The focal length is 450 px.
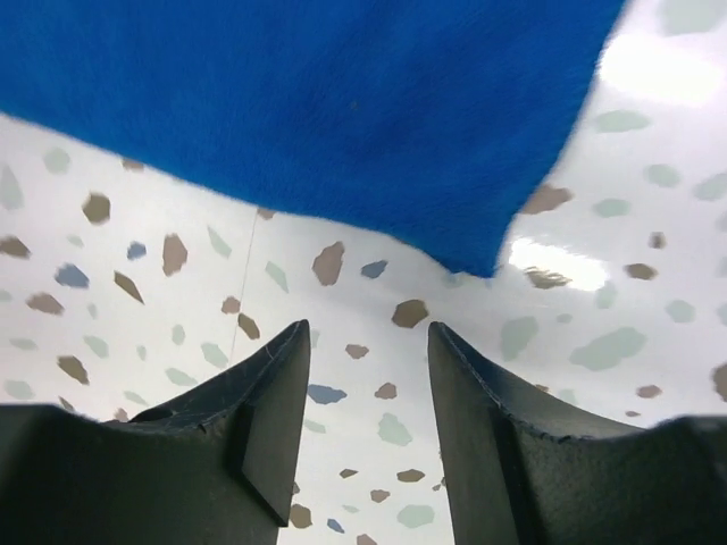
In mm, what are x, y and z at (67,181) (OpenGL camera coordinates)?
(-134, 43, -195)

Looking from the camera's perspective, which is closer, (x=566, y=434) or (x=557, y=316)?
(x=566, y=434)

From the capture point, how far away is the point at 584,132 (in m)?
0.15

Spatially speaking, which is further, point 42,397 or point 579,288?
point 42,397

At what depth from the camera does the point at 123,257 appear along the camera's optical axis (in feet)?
0.67

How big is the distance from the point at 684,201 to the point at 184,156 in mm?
184

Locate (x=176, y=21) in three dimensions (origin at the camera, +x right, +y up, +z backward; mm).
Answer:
(-68, 90, -154)

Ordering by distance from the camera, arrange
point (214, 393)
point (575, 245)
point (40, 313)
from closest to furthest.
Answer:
1. point (214, 393)
2. point (575, 245)
3. point (40, 313)

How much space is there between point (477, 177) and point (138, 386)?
20.1cm

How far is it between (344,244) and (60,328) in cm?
16.3

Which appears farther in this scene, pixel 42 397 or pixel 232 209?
pixel 42 397

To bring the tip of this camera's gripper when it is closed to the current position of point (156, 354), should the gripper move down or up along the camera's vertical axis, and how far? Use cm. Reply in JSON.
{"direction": "down", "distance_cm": 2.0}

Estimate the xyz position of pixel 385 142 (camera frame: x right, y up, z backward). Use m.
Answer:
(0.005, 0.049, -0.159)

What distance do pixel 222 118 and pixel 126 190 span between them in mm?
60

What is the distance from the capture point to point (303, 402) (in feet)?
0.44

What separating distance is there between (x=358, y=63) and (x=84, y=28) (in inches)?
4.05

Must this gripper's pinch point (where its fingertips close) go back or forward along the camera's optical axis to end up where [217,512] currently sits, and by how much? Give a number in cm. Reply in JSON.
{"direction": "back", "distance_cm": 8.5}

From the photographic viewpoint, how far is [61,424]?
3.6 centimetres

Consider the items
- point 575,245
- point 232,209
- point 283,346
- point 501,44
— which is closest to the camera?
point 283,346

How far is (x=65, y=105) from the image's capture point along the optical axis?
17.6 cm

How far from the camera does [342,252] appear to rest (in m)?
0.18

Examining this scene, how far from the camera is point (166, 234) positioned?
195 millimetres

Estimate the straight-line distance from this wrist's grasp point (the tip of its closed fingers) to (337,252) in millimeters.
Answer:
46

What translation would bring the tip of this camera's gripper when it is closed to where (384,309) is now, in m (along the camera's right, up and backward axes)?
(0.006, 0.005, -0.040)

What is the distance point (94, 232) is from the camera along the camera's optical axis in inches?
7.96

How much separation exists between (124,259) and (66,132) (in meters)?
0.06

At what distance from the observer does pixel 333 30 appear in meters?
0.15
